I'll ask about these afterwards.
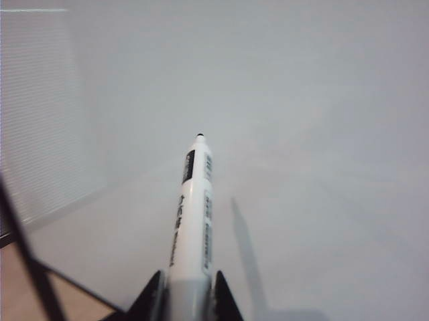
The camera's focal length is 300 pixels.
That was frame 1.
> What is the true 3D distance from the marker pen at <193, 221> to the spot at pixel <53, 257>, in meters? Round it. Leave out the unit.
0.70
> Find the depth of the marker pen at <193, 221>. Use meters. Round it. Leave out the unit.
0.12
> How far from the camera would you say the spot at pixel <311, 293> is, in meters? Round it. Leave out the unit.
0.30
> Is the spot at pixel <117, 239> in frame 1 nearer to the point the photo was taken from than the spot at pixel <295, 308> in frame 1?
No.
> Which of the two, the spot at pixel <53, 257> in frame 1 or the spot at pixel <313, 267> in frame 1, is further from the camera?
spot at pixel <53, 257> in frame 1
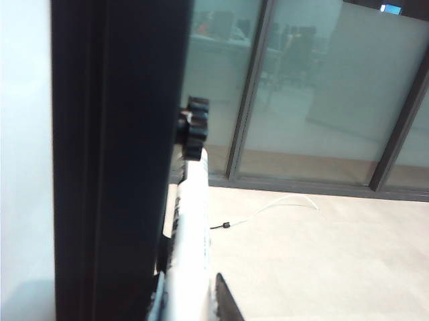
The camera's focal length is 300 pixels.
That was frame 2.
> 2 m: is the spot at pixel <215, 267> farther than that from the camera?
No.
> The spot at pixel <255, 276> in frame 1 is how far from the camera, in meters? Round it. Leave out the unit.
0.33
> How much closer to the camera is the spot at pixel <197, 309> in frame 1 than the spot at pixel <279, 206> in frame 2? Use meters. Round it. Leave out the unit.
1.71
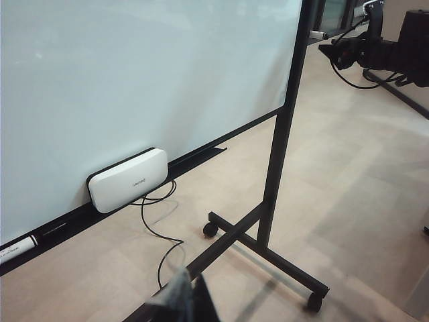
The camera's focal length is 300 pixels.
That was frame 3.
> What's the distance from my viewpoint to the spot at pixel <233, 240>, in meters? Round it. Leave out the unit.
0.88
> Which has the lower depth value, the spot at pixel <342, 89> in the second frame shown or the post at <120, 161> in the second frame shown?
post at <120, 161> in the second frame shown
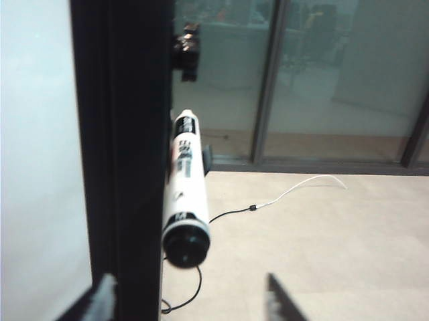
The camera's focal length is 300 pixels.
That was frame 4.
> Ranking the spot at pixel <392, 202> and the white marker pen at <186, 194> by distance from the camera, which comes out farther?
spot at pixel <392, 202>
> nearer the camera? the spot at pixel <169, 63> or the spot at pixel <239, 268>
spot at pixel <169, 63>
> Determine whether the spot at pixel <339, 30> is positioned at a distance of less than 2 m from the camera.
Yes.
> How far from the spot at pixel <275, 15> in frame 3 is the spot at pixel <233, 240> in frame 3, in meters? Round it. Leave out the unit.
0.59
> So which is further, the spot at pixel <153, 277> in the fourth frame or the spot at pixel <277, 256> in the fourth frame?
spot at pixel <277, 256> in the fourth frame
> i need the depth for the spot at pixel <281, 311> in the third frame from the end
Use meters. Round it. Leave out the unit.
1.17
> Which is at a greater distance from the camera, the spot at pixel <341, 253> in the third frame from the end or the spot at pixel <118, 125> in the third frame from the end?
spot at pixel <341, 253> in the third frame from the end
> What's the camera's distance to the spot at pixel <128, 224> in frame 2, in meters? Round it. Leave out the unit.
0.10
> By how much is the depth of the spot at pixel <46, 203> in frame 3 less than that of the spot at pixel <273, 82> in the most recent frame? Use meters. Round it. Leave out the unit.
1.22
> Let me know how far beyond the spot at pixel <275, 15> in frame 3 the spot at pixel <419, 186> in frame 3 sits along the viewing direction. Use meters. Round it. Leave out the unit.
1.04
